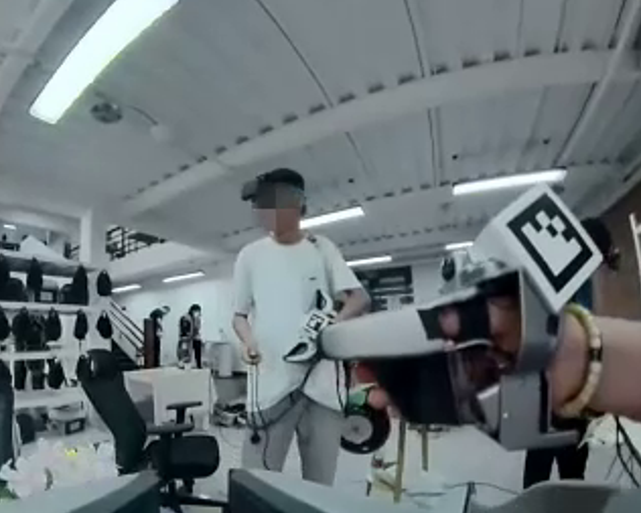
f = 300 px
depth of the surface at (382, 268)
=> The camera is 624 centimeters from the surface at (382, 268).
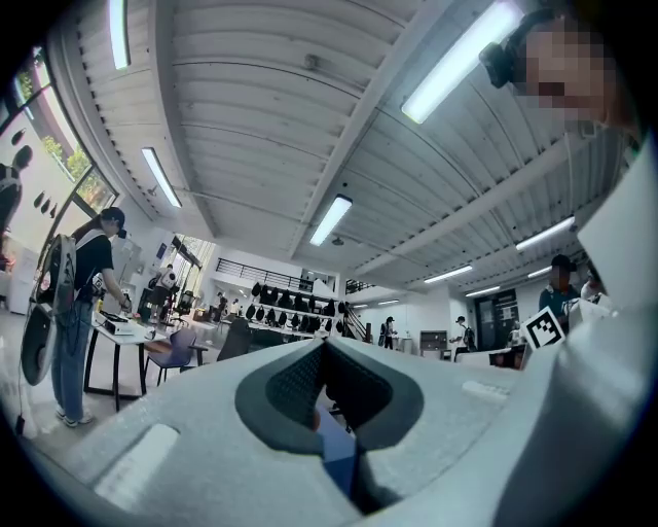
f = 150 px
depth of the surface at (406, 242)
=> The camera is 280 centimeters from the surface at (406, 242).
